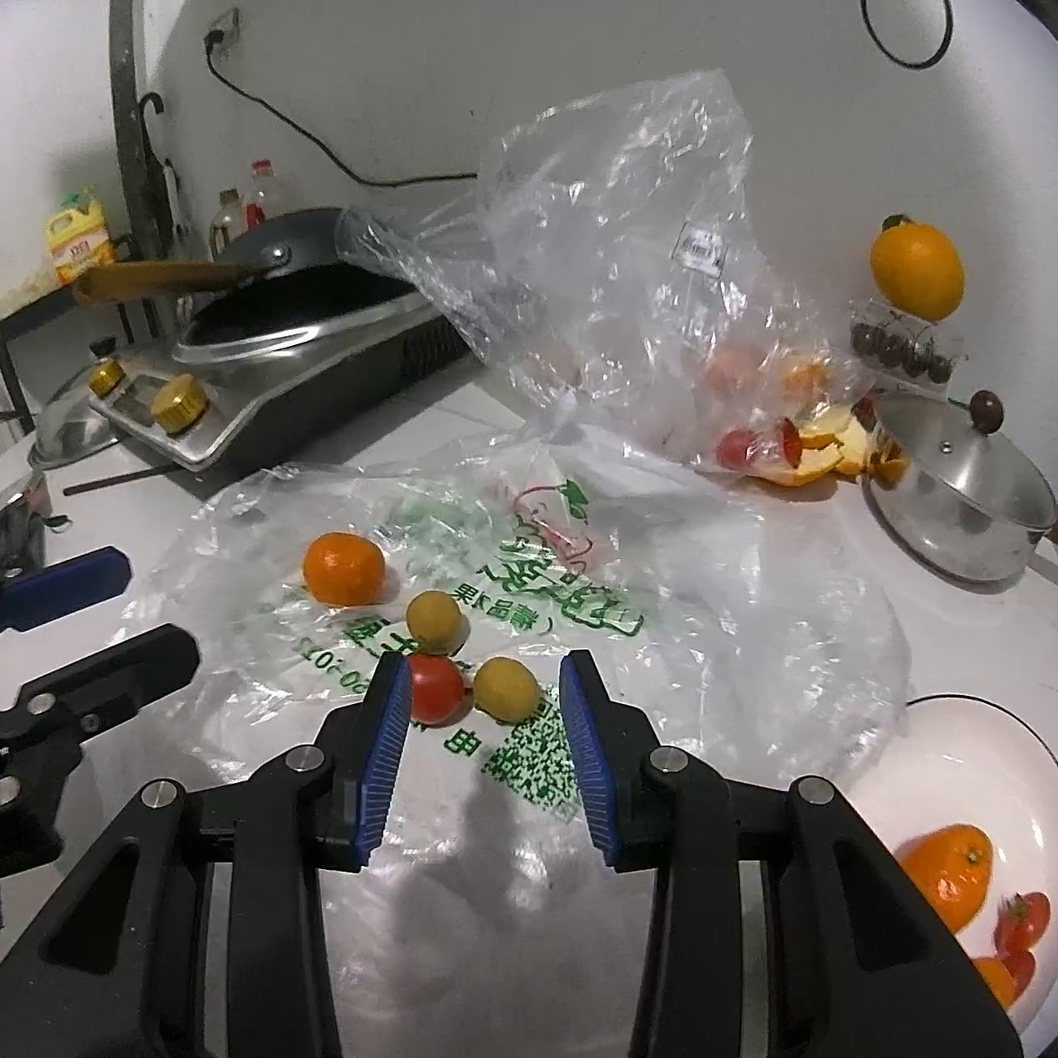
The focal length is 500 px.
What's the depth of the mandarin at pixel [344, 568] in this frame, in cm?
Roughly 22.9 cm from the viewpoint.
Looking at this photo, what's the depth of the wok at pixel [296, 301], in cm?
Around 38.9 cm.
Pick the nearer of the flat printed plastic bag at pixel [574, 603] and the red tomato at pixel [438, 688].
The red tomato is nearer.
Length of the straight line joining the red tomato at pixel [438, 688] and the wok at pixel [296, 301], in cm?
About 36.4 cm apart.
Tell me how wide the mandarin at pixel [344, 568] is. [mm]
Best guess: 42 mm.
